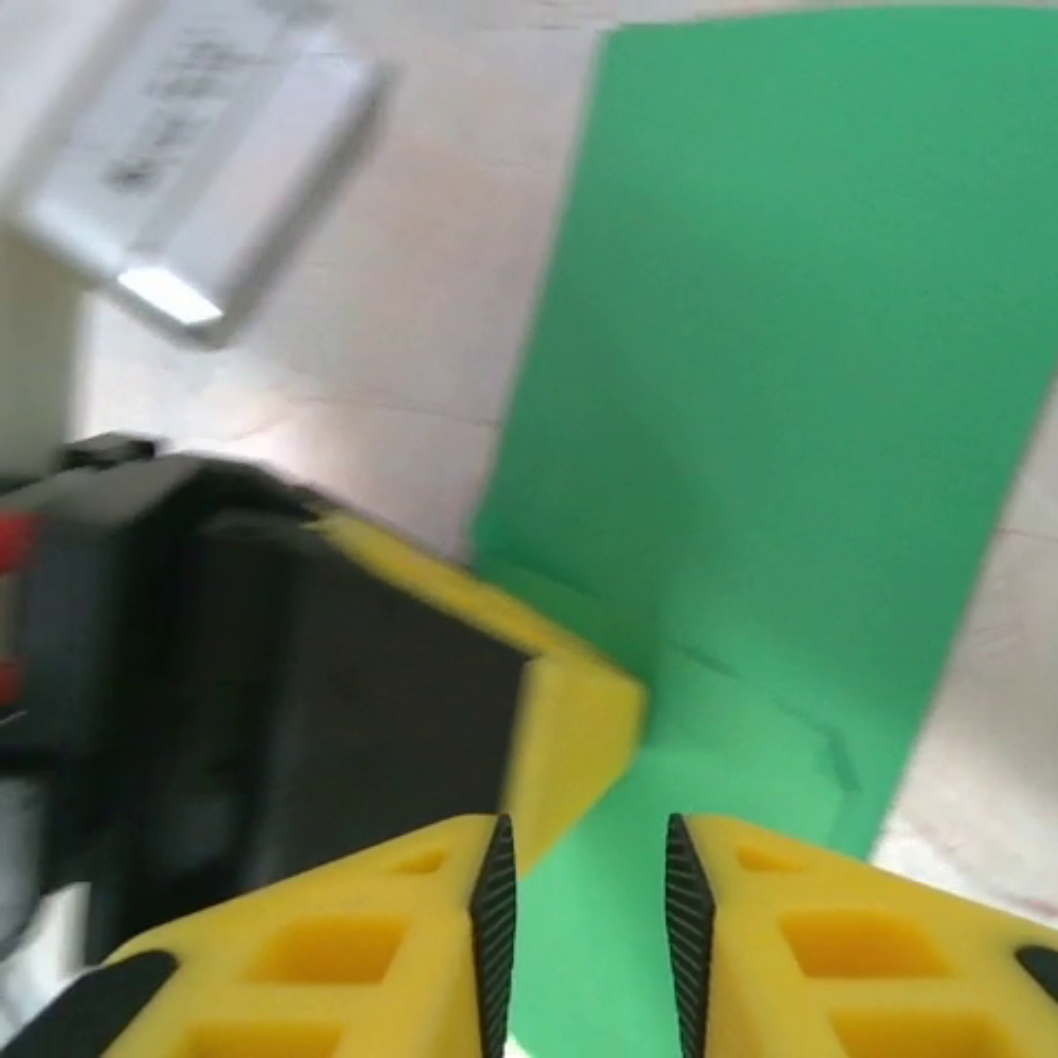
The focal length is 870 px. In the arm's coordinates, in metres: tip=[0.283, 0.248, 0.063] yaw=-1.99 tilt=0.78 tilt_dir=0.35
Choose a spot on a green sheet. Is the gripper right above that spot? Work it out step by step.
Green sheet: at (838, 214)
Where the gripper would land: (789, 766)
Error right in the image ≈ 0.012 m
Error up in the image ≈ 0.088 m
Image right, in the arm's axes = (cos(yaw), sin(yaw)) = (cos(-1.99), sin(-1.99)) = (-0.407, -0.913)
Image up, in the arm's axes = (-sin(yaw), cos(yaw)) = (0.913, -0.407)
Move = error right * image right + error up * image up = 0.012 * (-0.407, -0.913) + 0.088 * (0.913, -0.407) = (0.075, -0.047) m
New position = tip + move = (0.283, 0.248) + (0.075, -0.047) = (0.358, 0.201) m
Distance to move = sqrt(0.075^2 + (-0.047)^2) = 0.089 m
Lined up (within 0.02 m)? 0.089 >= 0.02, so no
